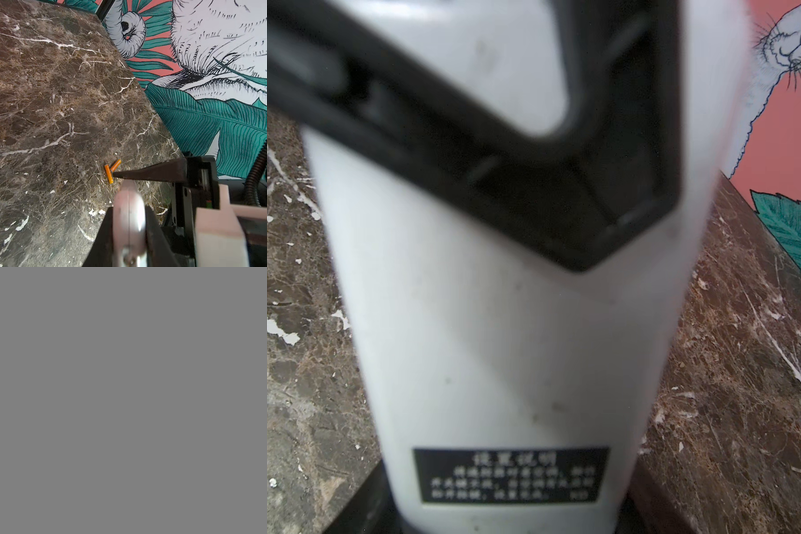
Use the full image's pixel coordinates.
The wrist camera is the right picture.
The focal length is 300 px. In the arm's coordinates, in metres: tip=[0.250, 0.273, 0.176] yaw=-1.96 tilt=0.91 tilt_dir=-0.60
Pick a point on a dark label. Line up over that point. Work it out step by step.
Dark label: pixel (509, 474)
Spot straight below the gripper: (448, 430)
Gap right in the picture: about -0.011 m (as if seen from straight overhead; perspective puts the point's pixel right of the landing spot)
Gap up in the picture: about 0.000 m
Picture right, in the arm's axes = (cos(yaw), sin(yaw)) = (cos(-1.96), sin(-1.96)) = (-0.379, -0.925)
Picture up, in the arm's axes = (-sin(yaw), cos(yaw)) = (0.925, -0.379)
Move = gap right * picture right + gap up * picture up = -0.011 * (-0.379, -0.925) + 0.000 * (0.925, -0.379) = (0.004, 0.010) m
Target = tip + move = (0.250, 0.273) + (0.004, 0.010) = (0.254, 0.283) m
Length of the move = sqrt(0.004^2 + 0.010^2) = 0.011 m
Lined up to begin with (within 0.02 m)? 0.011 < 0.02, so yes
